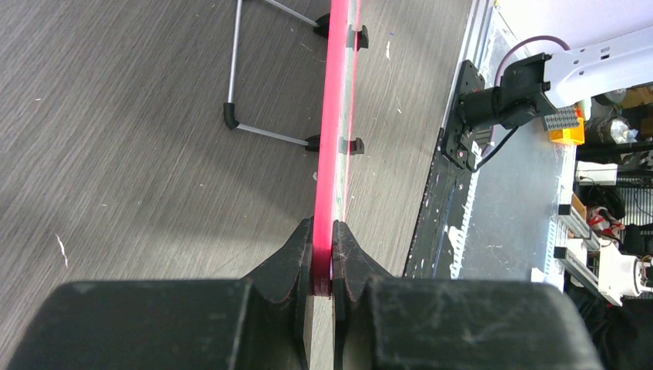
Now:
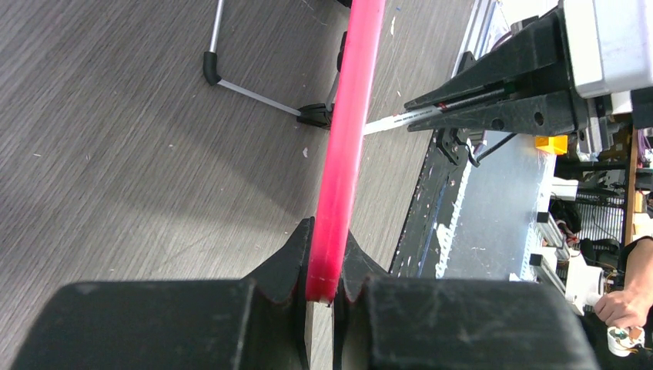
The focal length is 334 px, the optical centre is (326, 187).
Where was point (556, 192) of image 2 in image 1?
[593, 177]
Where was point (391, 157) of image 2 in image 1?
[396, 170]
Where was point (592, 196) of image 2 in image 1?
[635, 179]
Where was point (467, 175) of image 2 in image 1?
[475, 177]
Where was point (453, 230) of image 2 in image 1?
[466, 231]
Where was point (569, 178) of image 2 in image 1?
[605, 162]
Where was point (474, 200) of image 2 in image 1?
[486, 200]
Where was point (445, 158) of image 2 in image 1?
[451, 164]
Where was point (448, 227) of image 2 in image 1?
[460, 228]
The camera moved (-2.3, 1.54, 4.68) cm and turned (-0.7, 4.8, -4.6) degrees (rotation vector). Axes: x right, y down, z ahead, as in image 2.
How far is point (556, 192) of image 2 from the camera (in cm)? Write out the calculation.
Match in image 1: (593, 177)
Lens distortion: small
Corrected for the turn = (593, 177) rotated by (0.7, -4.8, 4.6) degrees = (550, 193)
Parallax in x = 550 - 556 = -6 px, too small to triangulate
Depth ≈ 318.3 cm
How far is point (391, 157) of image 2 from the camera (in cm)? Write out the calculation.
Match in image 1: (396, 170)
Lens distortion: small
Corrected for the turn = (396, 170) rotated by (0.7, -4.8, 4.6) degrees = (369, 171)
Parallax in x = 369 - 391 = -22 px
Pixels from centre = 369 - 326 = 43 px
Depth = (focal length × move right - pixels from centre × move ahead) / parallax = (334 × (-2.3) - 43 × 4.68) / (-22) = (-768.2 - 201.24) / (-22) = -969.44 / (-22) = 44.1 cm
